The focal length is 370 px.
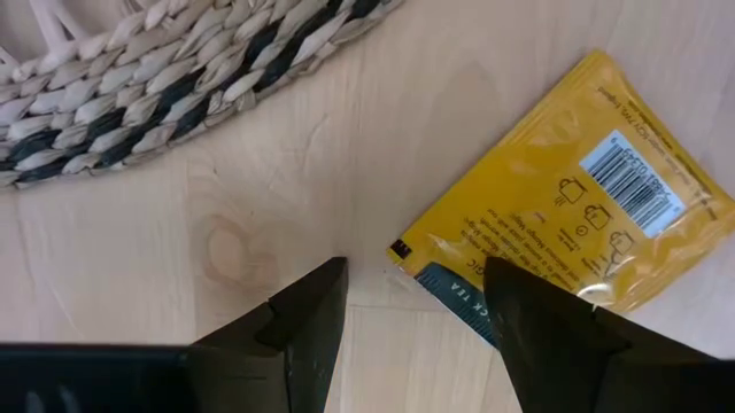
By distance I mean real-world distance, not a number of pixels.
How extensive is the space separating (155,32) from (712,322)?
0.189 metres

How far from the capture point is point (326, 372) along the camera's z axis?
9.2 cm

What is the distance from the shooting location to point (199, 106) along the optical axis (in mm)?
96

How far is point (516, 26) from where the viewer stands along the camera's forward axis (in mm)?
97

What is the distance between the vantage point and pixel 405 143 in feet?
0.341

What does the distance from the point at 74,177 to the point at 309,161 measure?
2.55 inches

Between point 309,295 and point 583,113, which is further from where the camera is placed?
point 583,113

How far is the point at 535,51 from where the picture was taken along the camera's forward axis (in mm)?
99

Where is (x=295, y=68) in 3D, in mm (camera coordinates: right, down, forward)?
(-19, -36, 95)

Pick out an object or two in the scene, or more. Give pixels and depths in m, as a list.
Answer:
- yellow tea sachet (564, 218): 0.104 m

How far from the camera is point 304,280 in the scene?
3.43 inches

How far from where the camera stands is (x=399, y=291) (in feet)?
0.378

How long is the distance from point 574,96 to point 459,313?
6.9 cm

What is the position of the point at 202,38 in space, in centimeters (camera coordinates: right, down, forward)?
(-4.2, -4.3, 9.2)

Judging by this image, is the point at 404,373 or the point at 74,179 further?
the point at 404,373

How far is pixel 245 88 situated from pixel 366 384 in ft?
0.323

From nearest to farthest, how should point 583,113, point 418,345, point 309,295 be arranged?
point 309,295 → point 583,113 → point 418,345

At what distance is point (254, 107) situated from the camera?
98 millimetres
